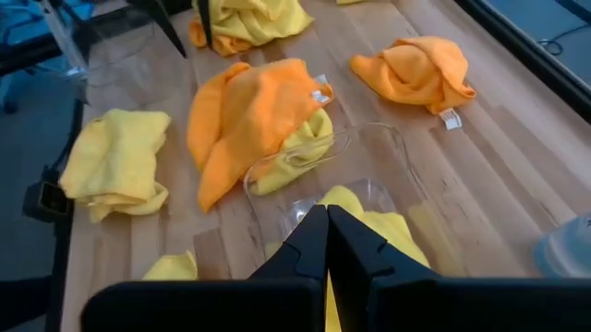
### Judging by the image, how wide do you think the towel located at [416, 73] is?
Looks like 12.6 cm.

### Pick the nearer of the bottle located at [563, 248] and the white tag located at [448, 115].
The bottle is the nearer one.

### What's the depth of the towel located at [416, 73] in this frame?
Roughly 41.7 cm.

